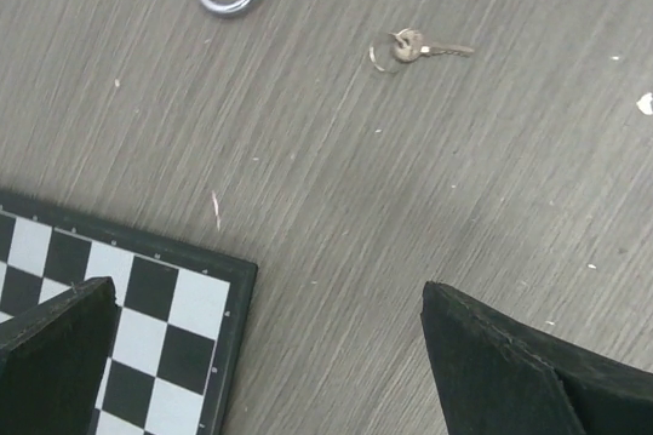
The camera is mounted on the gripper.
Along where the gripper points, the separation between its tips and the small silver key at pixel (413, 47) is 185 mm.
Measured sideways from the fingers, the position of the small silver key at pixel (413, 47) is 82 mm to the right.
